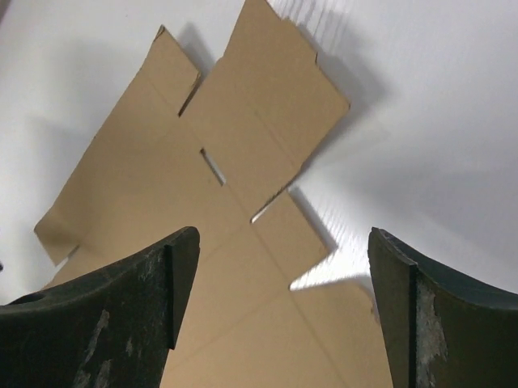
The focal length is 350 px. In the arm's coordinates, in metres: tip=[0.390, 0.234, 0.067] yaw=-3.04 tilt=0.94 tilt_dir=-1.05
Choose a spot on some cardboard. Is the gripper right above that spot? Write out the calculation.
Cardboard: at (267, 337)
Spot straight below the gripper: (336, 221)
Gap right in the image ≈ -0.049 m
Gap up in the image ≈ -0.079 m
Image right, in the arm's axes = (cos(yaw), sin(yaw)) = (cos(-3.04), sin(-3.04)) = (-0.995, -0.101)
Image up, in the arm's axes = (-sin(yaw), cos(yaw)) = (0.101, -0.995)
Move = gap right × image right + gap up × image up = -0.049 × (-0.995, -0.101) + (-0.079) × (0.101, -0.995) = (0.041, 0.084) m
Target = tip + move = (0.390, 0.234) + (0.041, 0.084) = (0.431, 0.318) m
Length of the move = √(0.041² + 0.084²) = 0.093 m
Lined up (within 0.02 m)? 0.093 ≥ 0.02, so no
